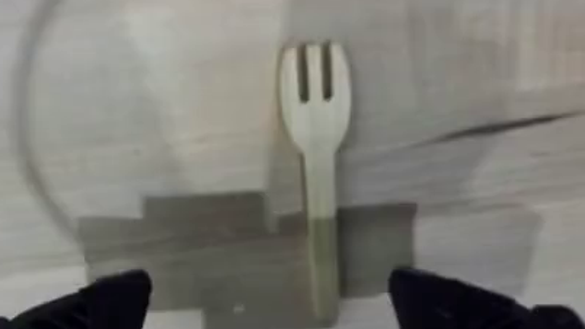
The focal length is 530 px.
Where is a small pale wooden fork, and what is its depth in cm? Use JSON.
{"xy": [315, 93], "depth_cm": 19.1}
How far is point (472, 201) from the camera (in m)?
0.215
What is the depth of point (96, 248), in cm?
21.7
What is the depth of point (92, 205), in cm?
21.0
